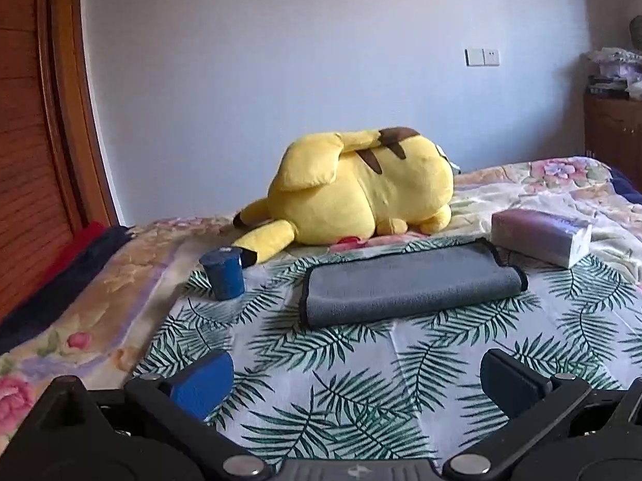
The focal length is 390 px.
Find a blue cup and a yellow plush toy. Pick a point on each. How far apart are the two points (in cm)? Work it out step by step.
Blue cup: pixel (224, 273), depth: about 52.3 cm
Yellow plush toy: pixel (361, 195), depth: about 72.3 cm
Difference across the image: about 24.1 cm
Depth difference = 72.3 - 52.3 = 20.0 cm
Straight-line distance = sqrt(difference across the image^2 + depth difference^2) = sqrt(24.1^2 + 20.0^2) = 31.3 cm
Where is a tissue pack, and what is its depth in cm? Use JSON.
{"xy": [542, 234], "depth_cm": 52.5}
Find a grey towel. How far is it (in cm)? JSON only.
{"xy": [410, 286], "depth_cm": 48.8}
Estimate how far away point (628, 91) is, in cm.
125.6
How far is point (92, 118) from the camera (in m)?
1.41
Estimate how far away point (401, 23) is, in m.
1.44
